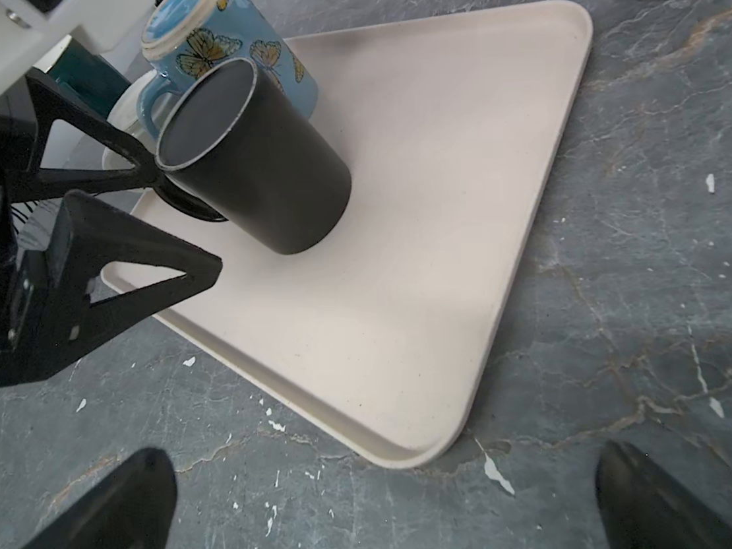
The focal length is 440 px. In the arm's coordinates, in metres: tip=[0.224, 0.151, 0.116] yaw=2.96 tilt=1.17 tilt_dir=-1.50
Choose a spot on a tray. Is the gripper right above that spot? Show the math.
Tray: pixel (355, 324)
Spot straight below the gripper: (521, 507)
Offset right in the image ~ -0.077 m
Offset up in the image ~ 0.087 m
Image right, in the arm's axes = (cos(yaw), sin(yaw)) = (cos(2.96), sin(2.96)) = (-0.984, 0.181)
Image up, in the arm's axes = (-sin(yaw), cos(yaw)) = (-0.181, -0.984)
Move = offset right * image right + offset up * image up = -0.077 * (-0.984, 0.181) + 0.087 * (-0.181, -0.984) = (0.060, -0.100) m
Goal = tip + move = (0.224, 0.151) + (0.060, -0.100) = (0.284, 0.051) m
Length of the move = sqrt(0.060**2 + (-0.100)**2) = 0.117 m
Lined up (within 0.02 m)? 0.117 >= 0.02, so no
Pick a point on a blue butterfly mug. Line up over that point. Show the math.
Blue butterfly mug: pixel (206, 25)
Spot straight below the gripper: (521, 507)
Offset right in the image ~ -0.134 m
Offset up in the image ~ 0.260 m
Image right, in the arm's axes = (cos(yaw), sin(yaw)) = (cos(2.96), sin(2.96)) = (-0.984, 0.181)
Image up, in the arm's axes = (-sin(yaw), cos(yaw)) = (-0.181, -0.984)
Move = offset right * image right + offset up * image up = -0.134 * (-0.984, 0.181) + 0.260 * (-0.181, -0.984) = (0.085, -0.280) m
Goal = tip + move = (0.224, 0.151) + (0.085, -0.280) = (0.309, -0.129) m
Length of the move = sqrt(0.085**2 + (-0.280)**2) = 0.293 m
Already lined up (within 0.02 m)? 0.293 >= 0.02, so no
